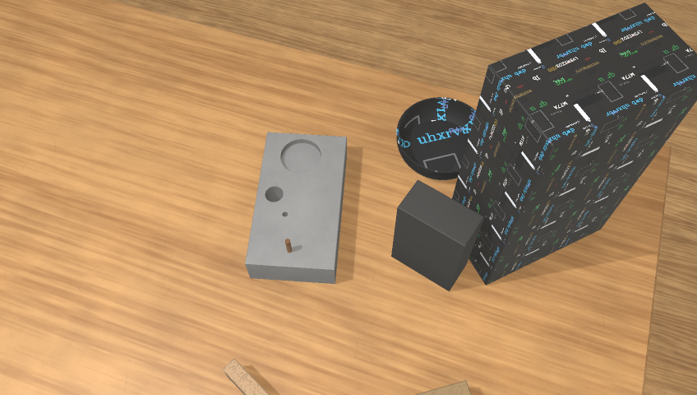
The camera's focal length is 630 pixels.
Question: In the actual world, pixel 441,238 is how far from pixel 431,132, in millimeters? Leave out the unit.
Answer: 180

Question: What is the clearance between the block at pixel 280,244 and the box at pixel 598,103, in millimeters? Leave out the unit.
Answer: 98

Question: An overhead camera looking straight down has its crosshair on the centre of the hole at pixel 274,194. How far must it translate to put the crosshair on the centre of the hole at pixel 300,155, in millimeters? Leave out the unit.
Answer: 47

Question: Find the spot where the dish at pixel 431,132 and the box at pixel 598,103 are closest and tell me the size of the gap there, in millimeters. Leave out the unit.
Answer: 29

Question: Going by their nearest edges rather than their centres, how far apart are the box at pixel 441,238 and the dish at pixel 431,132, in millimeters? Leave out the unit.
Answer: 52

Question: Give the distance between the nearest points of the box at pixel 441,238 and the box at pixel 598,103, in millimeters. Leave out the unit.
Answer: 5

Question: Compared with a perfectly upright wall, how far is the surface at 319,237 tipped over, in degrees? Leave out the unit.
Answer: 90

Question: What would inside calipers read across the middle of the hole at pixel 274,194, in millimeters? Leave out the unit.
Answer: 17

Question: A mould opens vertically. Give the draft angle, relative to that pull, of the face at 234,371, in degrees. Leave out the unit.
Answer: 90

